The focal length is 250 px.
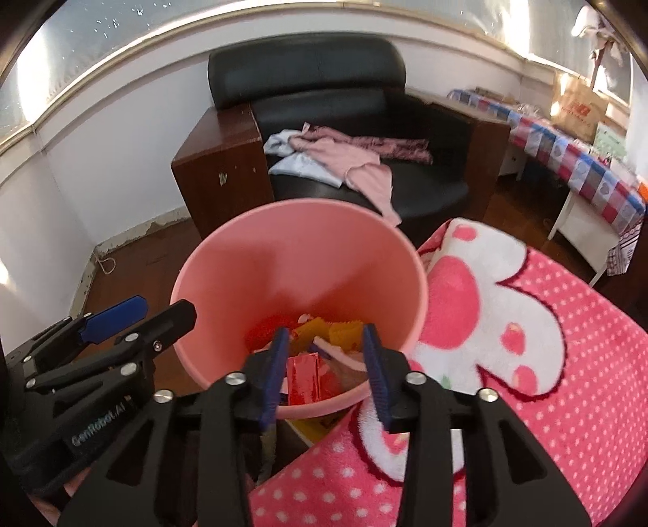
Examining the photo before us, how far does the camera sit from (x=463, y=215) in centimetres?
66.9

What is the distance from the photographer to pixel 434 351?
17.2 centimetres

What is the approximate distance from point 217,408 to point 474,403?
8.1cm

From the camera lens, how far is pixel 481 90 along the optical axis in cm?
105.6

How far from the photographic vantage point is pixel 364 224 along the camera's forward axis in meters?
0.26

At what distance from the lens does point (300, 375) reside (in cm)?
17.1

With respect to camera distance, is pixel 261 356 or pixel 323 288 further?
pixel 323 288

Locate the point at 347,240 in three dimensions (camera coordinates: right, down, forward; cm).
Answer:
(2.5, -3.1, 28.3)

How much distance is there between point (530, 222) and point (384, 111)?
3.258ft

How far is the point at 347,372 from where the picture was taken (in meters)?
0.29

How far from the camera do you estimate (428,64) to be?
3.154 feet

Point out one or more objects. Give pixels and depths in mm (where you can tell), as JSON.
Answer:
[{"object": "red wrapper", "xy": [307, 377], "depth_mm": 168}, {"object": "pink dotted blanket", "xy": [546, 324]}, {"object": "pink bucket", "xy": [299, 226], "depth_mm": 289}]

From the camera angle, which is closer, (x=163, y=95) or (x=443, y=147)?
(x=443, y=147)

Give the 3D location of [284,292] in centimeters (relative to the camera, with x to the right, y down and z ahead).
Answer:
(-5.8, 3.5, 35.0)

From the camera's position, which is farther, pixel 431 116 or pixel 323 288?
pixel 431 116

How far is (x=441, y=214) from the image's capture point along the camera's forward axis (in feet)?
2.01

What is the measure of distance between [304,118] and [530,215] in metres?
1.32

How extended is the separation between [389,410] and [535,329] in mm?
214
